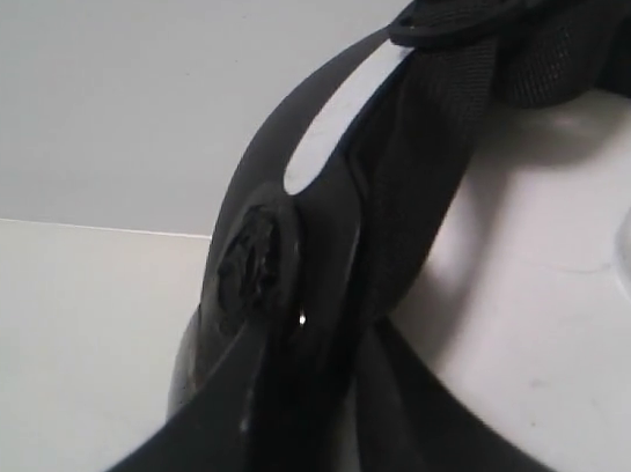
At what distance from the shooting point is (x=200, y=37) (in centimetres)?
58.9

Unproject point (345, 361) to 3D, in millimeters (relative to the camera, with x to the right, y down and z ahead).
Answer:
(6, 25, 114)

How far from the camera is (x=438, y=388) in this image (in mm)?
88

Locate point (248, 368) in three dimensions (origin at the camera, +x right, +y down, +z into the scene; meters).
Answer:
(-0.011, 0.021, 0.093)

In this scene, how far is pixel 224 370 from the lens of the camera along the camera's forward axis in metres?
0.093

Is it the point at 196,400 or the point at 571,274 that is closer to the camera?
the point at 196,400

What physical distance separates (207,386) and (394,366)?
3.0cm

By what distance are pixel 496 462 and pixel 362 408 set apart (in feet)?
0.109

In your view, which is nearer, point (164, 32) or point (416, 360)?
point (416, 360)

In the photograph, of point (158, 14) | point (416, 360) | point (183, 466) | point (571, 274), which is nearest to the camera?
point (183, 466)

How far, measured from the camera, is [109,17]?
601mm

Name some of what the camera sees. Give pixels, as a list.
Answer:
- woven black strap (432,155)

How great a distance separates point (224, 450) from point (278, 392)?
3.2 cm

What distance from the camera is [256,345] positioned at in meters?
0.101

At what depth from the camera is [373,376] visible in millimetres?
92

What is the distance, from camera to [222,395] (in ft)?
0.281

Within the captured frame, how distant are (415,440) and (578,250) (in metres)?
0.106

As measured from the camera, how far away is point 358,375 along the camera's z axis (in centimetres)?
10.1
